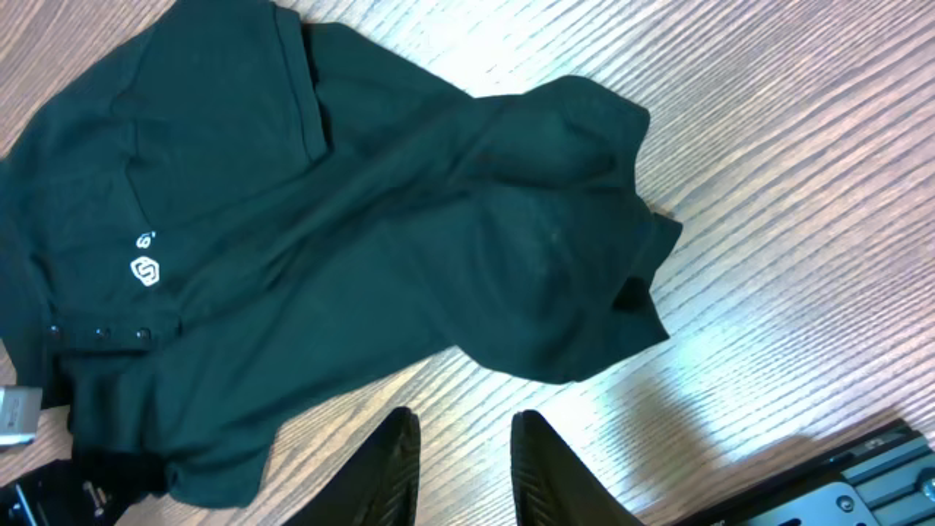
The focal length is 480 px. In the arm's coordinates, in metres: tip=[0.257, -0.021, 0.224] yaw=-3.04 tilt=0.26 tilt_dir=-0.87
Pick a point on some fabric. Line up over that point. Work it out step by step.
Fabric: pixel (294, 219)
Spot straight below the gripper: (515, 244)
Offset right in the picture: about -0.163 m
Offset up in the picture: about 0.009 m
Picture right, in the arm's axes = (cos(yaw), sin(yaw)) = (cos(-3.04), sin(-3.04)) = (-0.995, -0.101)
Picture up, in the arm's axes = (-sin(yaw), cos(yaw)) = (0.101, -0.995)
Move = offset right * picture right + offset up * picture up = -0.163 * (-0.995, -0.101) + 0.009 * (0.101, -0.995) = (0.163, 0.008) m
New position = tip + move = (0.257, -0.021) + (0.163, 0.008) = (0.420, -0.013) m
Distance to move = sqrt(0.163^2 + 0.008^2) = 0.163 m
Already lined up (within 0.02 m)? 0.163 >= 0.02, so no
